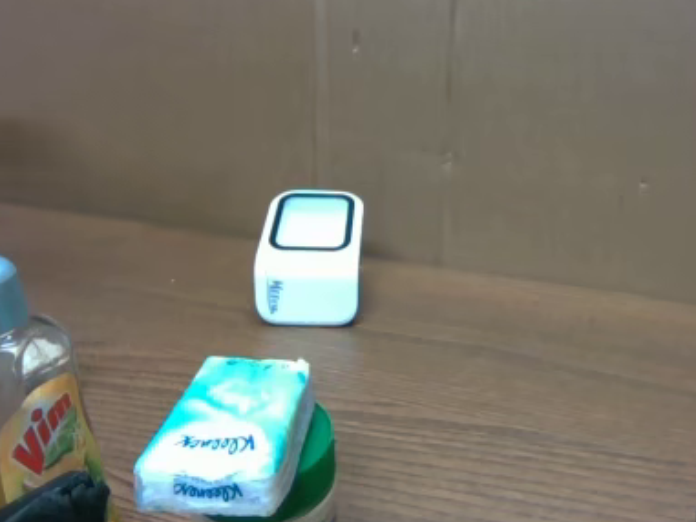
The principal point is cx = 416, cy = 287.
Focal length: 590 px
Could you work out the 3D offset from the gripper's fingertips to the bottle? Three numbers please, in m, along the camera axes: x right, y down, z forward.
[-0.164, 0.025, 0.143]
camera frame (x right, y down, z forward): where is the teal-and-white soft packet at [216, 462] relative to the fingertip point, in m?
[-0.071, 0.028, 0.117]
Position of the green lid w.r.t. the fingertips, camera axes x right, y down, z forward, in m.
[-0.041, 0.036, 0.156]
